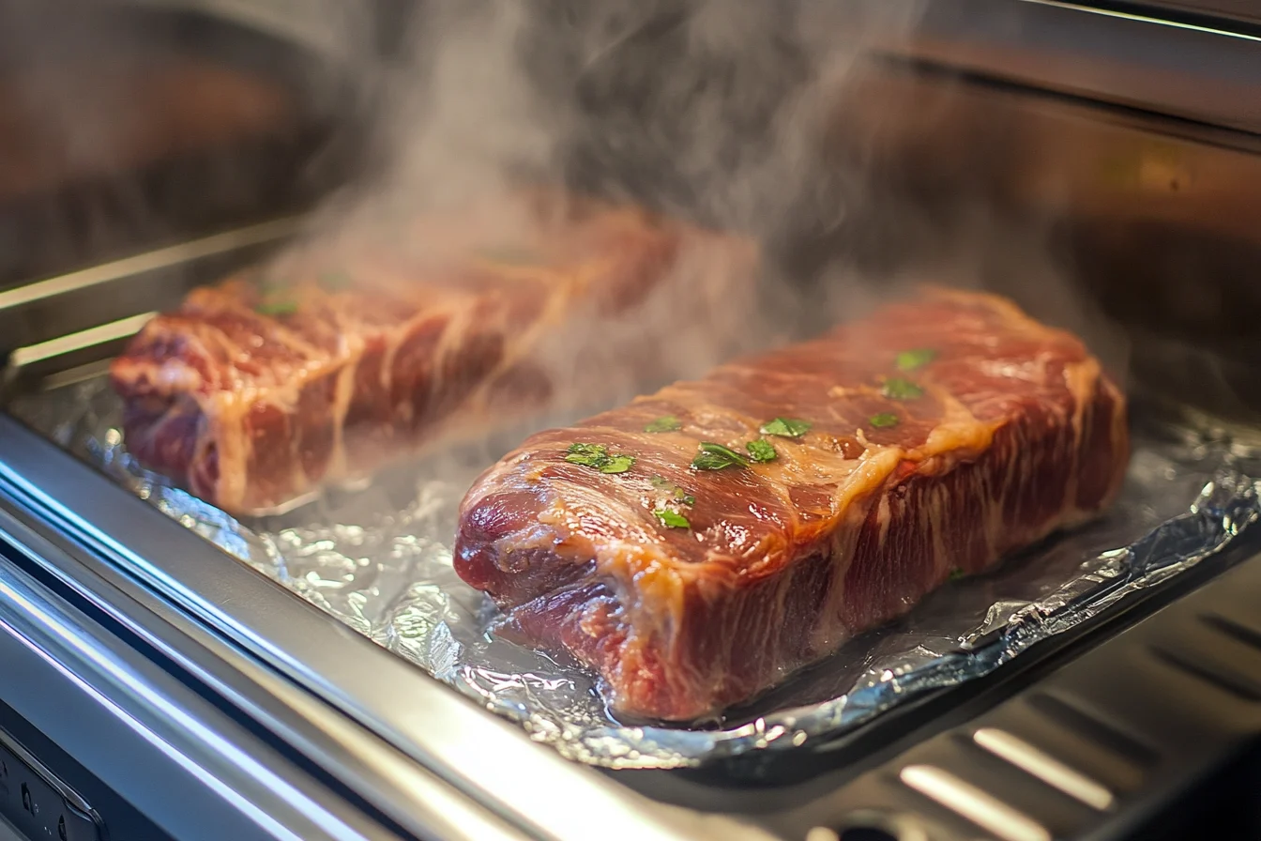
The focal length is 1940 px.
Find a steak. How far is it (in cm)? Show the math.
Pixel: (792, 496)
Opposite edges: (499, 603), (1115, 386)
Size in pixels = sqrt((1115 - 499)^2 + (603 - 386)^2) = 653 px
True size: about 17.0 cm
Depth = focal length * true size / size in pixels = 1940 * 17.0 / 653 = 50.5 cm
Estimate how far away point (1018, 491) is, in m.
0.54
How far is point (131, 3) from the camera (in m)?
0.66
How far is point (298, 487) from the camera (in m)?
0.59
